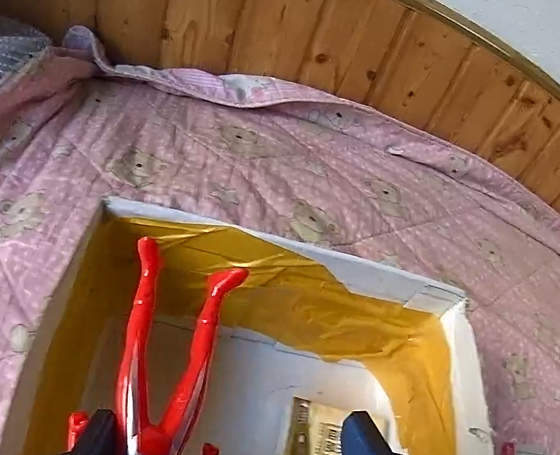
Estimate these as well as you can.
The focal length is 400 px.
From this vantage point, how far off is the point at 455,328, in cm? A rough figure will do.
23 cm.

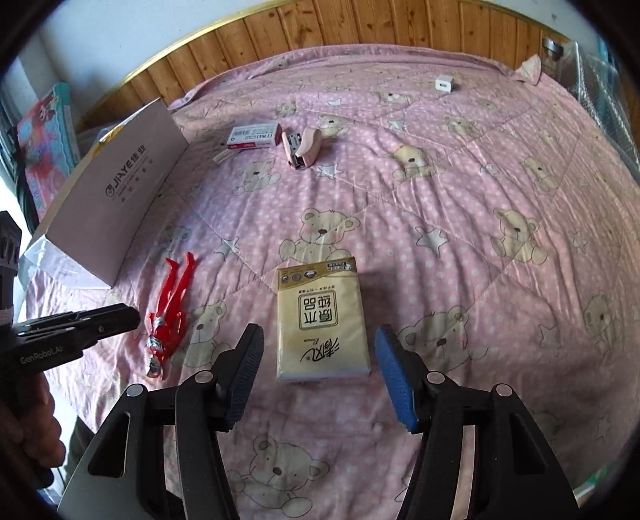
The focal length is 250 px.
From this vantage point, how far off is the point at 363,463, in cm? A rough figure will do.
11 cm.

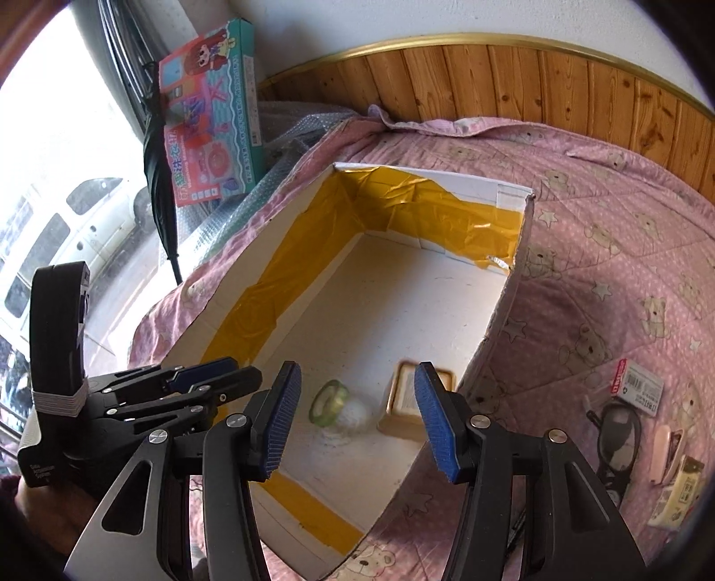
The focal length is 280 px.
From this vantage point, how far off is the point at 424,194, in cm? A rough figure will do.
26 cm.

